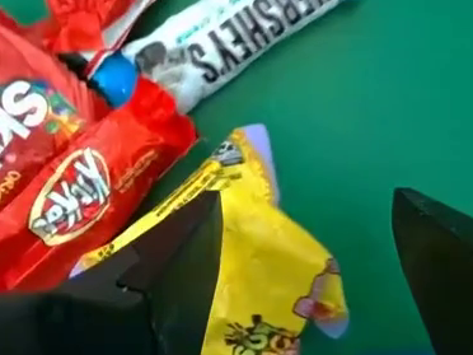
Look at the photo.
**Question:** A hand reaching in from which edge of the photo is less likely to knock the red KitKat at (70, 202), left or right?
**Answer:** right

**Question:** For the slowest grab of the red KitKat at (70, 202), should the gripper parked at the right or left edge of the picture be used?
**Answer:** right

